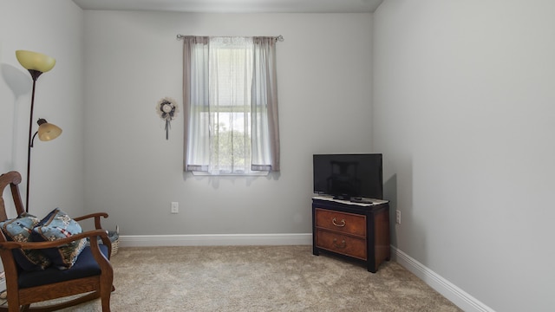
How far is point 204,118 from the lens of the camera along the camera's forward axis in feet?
10.5

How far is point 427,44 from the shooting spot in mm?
2291

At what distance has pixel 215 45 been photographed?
320 centimetres

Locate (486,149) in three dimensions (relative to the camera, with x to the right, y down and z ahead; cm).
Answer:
(132, -4, 175)

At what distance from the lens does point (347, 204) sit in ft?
8.71

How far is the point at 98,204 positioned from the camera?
3197 mm

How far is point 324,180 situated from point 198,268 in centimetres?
152

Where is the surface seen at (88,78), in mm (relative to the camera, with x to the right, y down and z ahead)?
(-2155, -883, 3156)

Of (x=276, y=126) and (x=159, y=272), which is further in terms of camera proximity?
(x=276, y=126)

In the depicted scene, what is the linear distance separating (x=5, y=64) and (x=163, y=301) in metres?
2.19

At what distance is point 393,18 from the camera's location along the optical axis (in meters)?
2.82

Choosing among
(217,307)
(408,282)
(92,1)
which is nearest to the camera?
(217,307)

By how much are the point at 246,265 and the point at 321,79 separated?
2215mm

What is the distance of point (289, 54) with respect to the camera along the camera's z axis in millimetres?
3270

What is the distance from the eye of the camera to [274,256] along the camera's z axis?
115 inches

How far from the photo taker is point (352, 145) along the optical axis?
10.8ft

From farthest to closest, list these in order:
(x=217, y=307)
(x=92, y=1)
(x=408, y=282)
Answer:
1. (x=92, y=1)
2. (x=408, y=282)
3. (x=217, y=307)

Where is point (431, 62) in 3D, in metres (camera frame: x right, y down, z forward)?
(1.25, -0.76, 2.25)

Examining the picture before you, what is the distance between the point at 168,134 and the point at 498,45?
305cm

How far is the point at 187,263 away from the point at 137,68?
2.24 metres

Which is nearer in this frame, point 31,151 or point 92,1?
point 31,151

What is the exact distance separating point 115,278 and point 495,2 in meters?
3.43

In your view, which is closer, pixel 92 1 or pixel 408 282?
pixel 408 282
